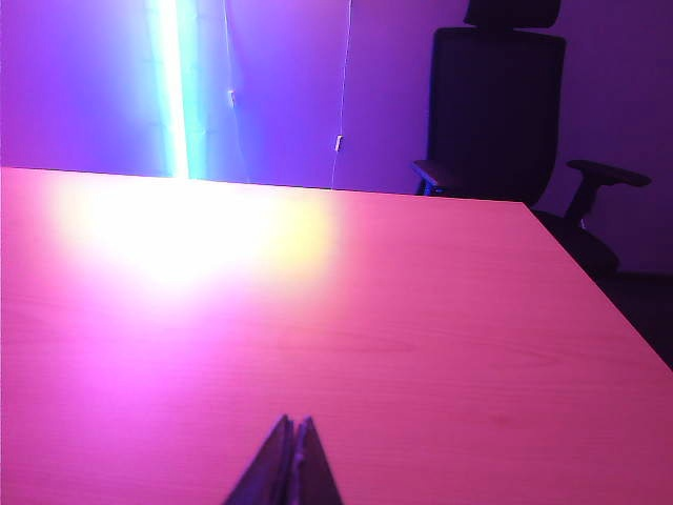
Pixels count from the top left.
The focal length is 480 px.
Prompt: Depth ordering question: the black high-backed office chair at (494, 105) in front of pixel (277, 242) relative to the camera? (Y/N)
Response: N.

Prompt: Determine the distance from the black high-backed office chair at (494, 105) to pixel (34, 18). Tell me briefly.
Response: Somewhere around 163.5 centimetres.

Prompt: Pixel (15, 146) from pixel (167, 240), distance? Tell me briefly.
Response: Close to 176.1 centimetres.

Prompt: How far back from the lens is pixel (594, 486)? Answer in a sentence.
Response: It's about 28.8 centimetres away.

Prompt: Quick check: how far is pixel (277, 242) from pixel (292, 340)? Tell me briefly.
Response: 18.9 centimetres

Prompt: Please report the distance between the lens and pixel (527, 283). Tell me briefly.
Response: Estimated at 51.4 centimetres.

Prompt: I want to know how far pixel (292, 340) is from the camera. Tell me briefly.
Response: Somewhere near 39.6 centimetres.

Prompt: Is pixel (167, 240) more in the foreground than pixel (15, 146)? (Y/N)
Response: Y.

